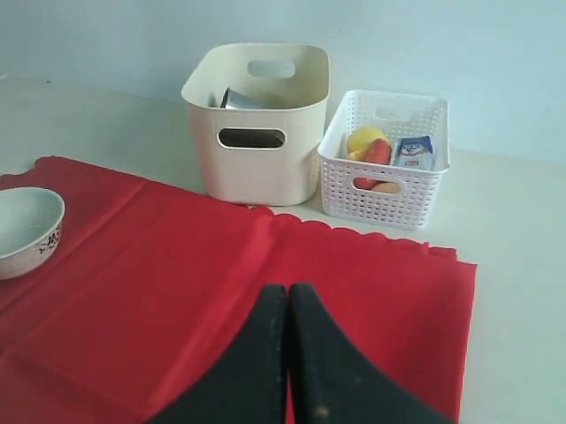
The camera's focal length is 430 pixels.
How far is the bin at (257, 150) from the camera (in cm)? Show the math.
Real span ~ 15.7 cm
Opposite edges: (190, 124), (324, 124)
Span in pixels = 324 - 190 = 134 px
Distance = focal length * real span / span in pixels = 430 * 15.7 / 134 = 50.4 cm
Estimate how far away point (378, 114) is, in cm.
67.1
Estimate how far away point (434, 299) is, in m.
0.43
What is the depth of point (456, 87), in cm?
63.8
